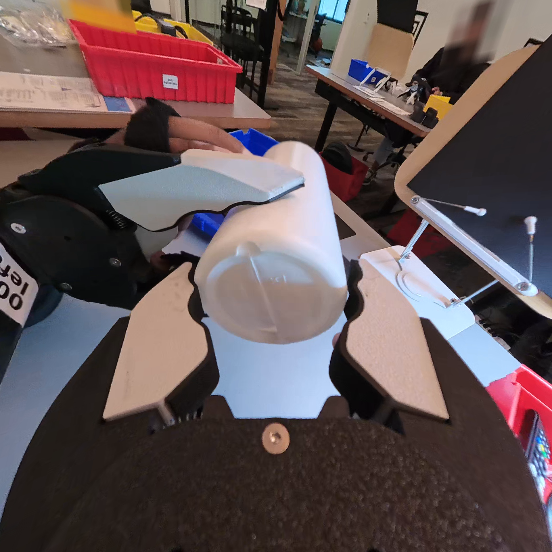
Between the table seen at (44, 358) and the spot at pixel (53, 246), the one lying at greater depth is the table seen at (44, 358).
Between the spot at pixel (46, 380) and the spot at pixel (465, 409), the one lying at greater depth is the spot at pixel (46, 380).
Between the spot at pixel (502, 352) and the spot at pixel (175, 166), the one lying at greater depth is the spot at pixel (502, 352).
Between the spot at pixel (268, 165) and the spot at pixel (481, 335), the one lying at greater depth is the spot at pixel (481, 335).
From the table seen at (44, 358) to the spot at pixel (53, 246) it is 25.1 centimeters.
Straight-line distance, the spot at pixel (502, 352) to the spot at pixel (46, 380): 71.6 centimeters.
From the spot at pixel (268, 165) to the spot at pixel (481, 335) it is 56.3 centimeters.
